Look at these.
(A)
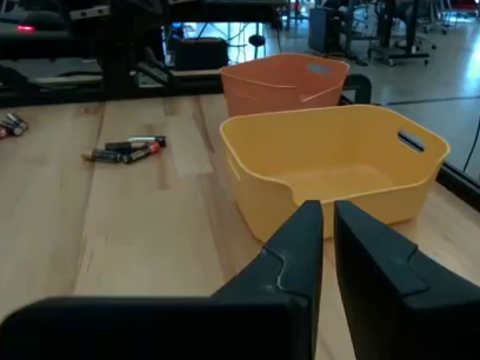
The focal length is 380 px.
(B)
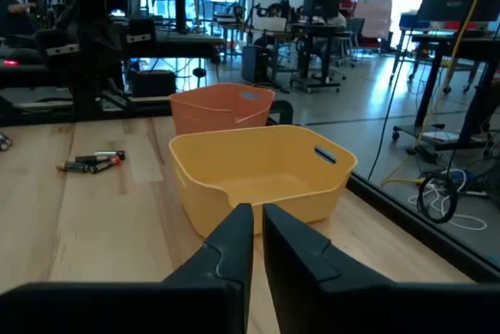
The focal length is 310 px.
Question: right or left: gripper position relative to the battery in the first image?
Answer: right

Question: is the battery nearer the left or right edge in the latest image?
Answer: left

